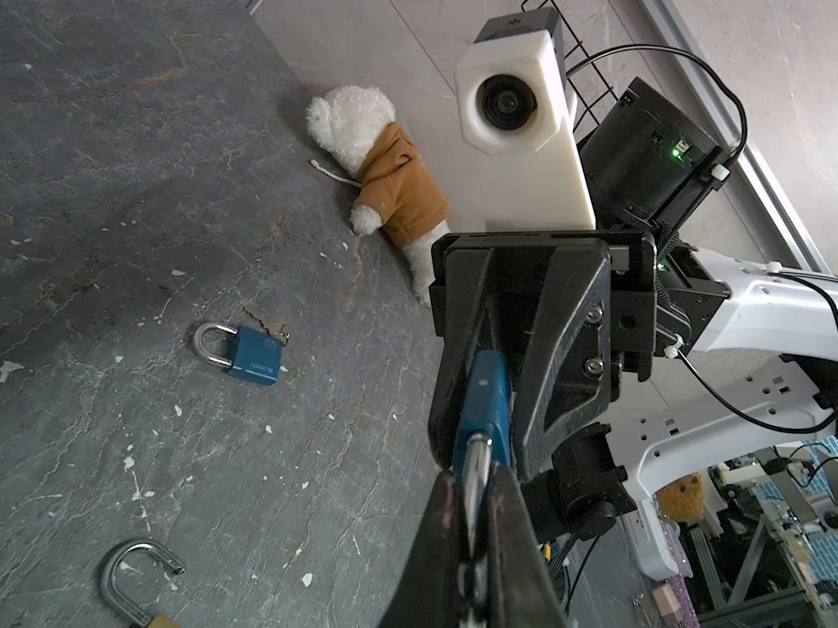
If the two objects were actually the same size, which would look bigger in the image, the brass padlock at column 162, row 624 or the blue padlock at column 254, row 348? the brass padlock
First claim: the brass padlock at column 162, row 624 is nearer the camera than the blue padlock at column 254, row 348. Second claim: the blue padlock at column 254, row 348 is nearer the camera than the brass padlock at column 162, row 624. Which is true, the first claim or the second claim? the first claim
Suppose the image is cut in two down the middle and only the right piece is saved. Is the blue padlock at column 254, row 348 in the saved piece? no
